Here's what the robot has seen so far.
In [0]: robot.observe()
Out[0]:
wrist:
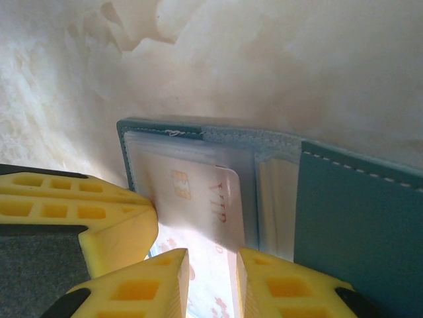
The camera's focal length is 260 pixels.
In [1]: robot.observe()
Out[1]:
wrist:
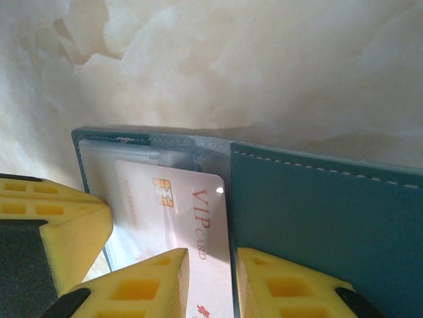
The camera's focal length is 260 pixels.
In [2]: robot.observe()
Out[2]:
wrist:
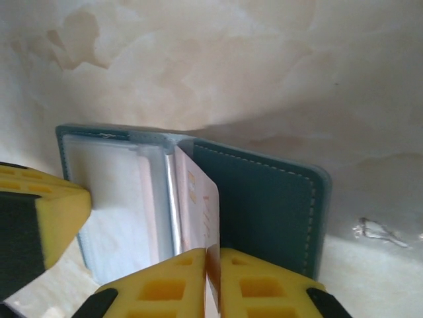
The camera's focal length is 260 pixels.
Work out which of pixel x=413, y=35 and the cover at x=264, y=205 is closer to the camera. pixel x=413, y=35
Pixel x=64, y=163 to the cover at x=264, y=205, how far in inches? approx. 4.9 inches
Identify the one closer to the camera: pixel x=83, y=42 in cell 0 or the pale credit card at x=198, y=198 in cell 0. the pale credit card at x=198, y=198 in cell 0
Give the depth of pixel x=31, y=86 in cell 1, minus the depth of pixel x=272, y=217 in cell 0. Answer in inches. 2.5 inches
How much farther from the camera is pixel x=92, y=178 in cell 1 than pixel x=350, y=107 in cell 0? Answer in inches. 2.7 inches
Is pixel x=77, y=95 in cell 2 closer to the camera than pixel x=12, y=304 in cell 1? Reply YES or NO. NO
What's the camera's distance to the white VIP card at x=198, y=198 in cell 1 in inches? approx. 3.7 inches
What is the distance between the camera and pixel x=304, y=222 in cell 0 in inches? approx. 2.9 inches
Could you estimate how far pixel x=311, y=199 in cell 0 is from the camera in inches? approx. 2.8 inches
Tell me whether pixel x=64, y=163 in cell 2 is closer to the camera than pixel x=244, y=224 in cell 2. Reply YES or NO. NO
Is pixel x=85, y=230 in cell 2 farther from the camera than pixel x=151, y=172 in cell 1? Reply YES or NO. YES
